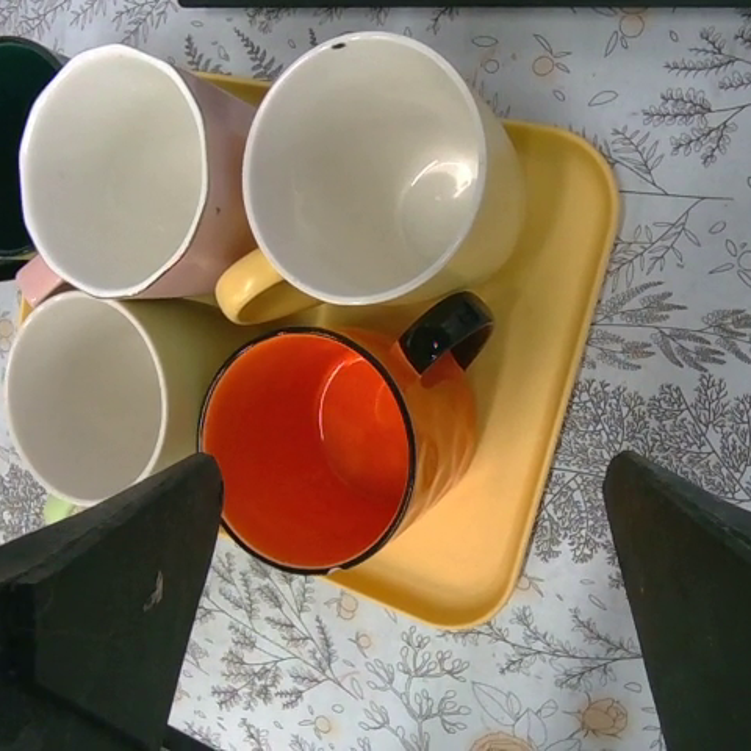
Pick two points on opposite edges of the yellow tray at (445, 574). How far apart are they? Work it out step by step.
Actual size ≈ 21.8 cm
Edges: (409, 614), (590, 147)
Apparent size = √((590 - 409)² + (614 - 147)²) = 501 px
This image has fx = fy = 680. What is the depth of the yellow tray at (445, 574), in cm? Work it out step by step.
Depth = focal length · actual size / apparent size = 680 · 21.8 / 501 = 29.6 cm
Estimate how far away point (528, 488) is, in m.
0.295
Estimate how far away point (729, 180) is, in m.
0.260
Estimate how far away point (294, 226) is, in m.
0.230
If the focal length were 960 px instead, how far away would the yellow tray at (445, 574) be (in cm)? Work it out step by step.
Depth = focal length · actual size / apparent size = 960 · 21.8 / 501 = 41.8 cm
